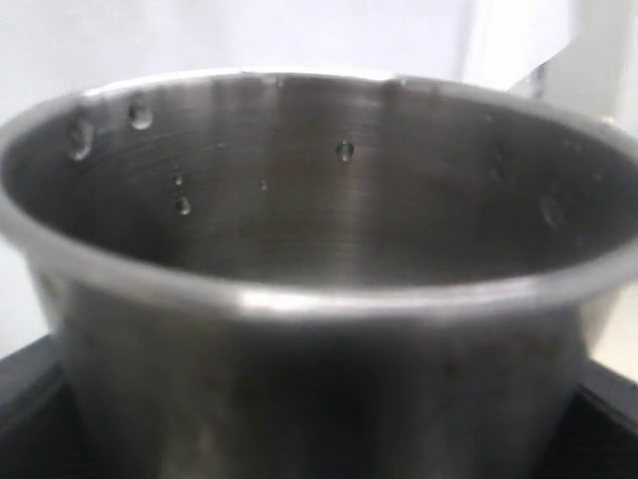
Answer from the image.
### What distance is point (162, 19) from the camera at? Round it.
Measured from the camera, point (162, 19) is 33 centimeters away.

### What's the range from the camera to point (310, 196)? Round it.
Relative to the camera, point (310, 196) sits at a depth of 14 centimeters.

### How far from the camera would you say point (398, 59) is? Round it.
The z-distance from the camera to point (398, 59) is 54 centimeters.

